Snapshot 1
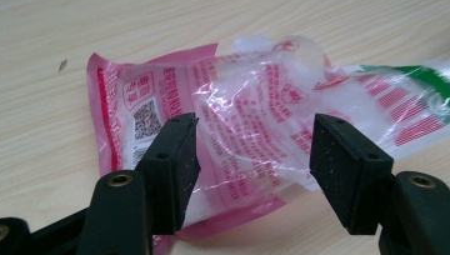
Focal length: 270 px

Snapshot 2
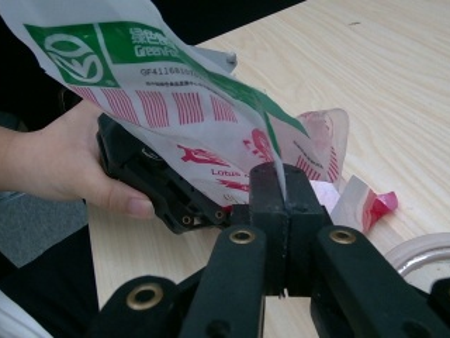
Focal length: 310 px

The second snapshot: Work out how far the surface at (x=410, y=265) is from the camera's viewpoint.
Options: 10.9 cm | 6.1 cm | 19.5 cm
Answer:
10.9 cm
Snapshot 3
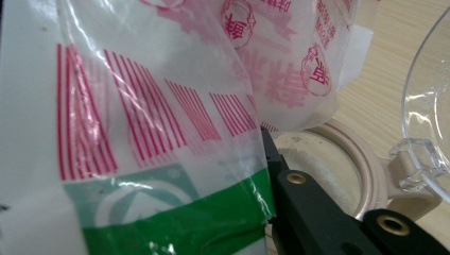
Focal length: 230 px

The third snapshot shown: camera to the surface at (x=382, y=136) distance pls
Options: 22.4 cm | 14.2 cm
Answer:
22.4 cm
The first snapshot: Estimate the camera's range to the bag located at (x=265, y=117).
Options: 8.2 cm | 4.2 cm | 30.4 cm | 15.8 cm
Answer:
15.8 cm
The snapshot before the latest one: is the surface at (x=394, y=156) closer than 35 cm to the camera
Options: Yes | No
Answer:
Yes
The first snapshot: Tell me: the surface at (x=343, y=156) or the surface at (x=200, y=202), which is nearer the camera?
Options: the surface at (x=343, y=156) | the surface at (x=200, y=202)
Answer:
the surface at (x=343, y=156)
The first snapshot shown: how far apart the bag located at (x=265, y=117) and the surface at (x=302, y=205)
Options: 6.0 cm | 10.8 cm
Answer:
6.0 cm
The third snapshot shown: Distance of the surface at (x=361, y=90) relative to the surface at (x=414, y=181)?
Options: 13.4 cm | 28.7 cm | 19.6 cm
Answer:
19.6 cm
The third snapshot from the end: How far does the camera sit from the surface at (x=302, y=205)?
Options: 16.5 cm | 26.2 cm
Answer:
16.5 cm
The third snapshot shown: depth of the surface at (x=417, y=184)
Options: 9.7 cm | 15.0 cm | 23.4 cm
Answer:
9.7 cm
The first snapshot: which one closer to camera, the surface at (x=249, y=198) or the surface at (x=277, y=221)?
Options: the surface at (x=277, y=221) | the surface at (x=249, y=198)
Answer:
the surface at (x=249, y=198)
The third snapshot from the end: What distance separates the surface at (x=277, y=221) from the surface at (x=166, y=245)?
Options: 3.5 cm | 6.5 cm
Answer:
6.5 cm
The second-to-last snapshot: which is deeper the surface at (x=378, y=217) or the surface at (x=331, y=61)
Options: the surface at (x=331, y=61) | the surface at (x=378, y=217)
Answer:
the surface at (x=331, y=61)
